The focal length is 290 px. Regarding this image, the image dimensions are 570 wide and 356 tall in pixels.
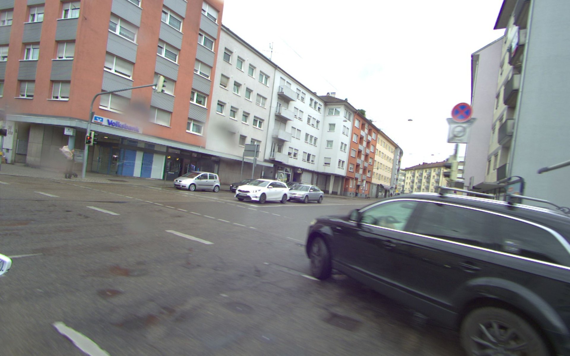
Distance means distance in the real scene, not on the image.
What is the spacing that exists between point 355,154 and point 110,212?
53906 mm

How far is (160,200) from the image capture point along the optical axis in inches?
503

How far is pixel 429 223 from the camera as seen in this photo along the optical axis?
3.59 metres

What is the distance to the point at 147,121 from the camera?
2466 cm

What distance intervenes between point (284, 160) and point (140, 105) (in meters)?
21.5

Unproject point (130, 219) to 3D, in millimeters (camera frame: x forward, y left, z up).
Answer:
(7802, 4157, -869)

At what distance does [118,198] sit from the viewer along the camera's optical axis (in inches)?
460

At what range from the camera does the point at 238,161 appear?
35247mm

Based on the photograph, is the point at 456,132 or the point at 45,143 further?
the point at 45,143

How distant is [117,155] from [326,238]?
89.5 feet

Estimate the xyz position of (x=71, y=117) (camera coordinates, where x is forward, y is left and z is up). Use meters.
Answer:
(20.12, 14.73, 4.51)

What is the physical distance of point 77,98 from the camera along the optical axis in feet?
66.3

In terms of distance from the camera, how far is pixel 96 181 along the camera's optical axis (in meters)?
19.5

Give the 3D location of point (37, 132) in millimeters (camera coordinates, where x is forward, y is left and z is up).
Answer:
(21886, 18600, 3840)

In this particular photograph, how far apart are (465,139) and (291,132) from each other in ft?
120

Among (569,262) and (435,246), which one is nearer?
(569,262)

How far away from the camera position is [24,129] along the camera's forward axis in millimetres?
23076

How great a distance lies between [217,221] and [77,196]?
5.63m

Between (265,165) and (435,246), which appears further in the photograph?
(265,165)

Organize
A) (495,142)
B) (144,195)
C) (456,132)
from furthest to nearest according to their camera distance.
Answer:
(495,142) → (144,195) → (456,132)

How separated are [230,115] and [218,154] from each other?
5.76 m

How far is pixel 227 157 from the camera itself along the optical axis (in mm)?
31394

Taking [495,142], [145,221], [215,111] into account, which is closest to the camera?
[145,221]
